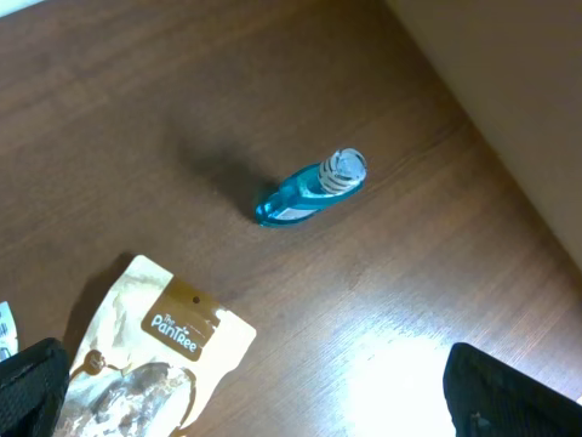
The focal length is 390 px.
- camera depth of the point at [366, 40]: 22.8in.
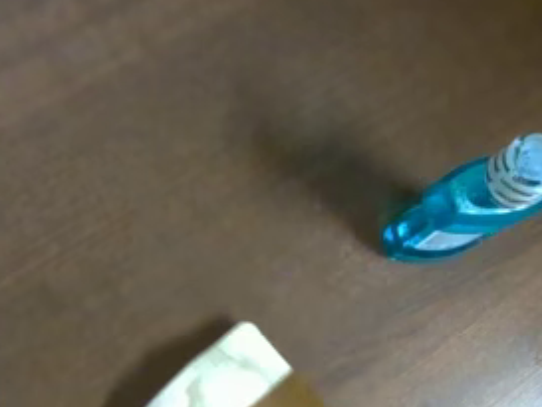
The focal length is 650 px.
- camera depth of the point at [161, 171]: 18.5in.
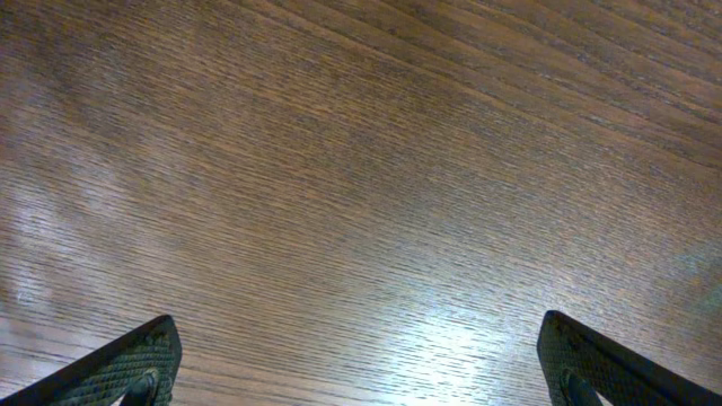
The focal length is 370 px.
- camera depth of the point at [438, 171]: 5.3in.
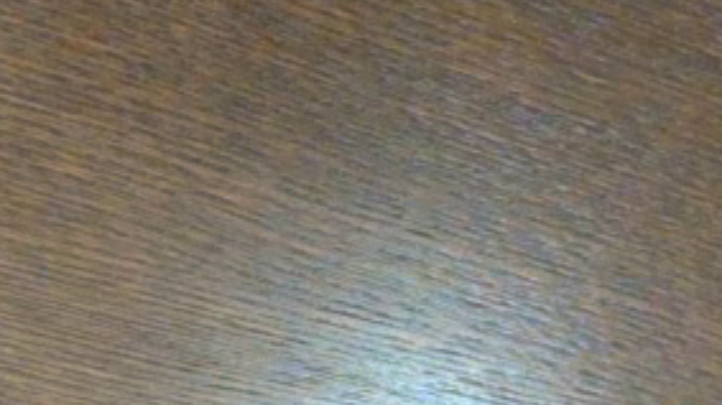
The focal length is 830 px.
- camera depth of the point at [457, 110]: 5.4in.
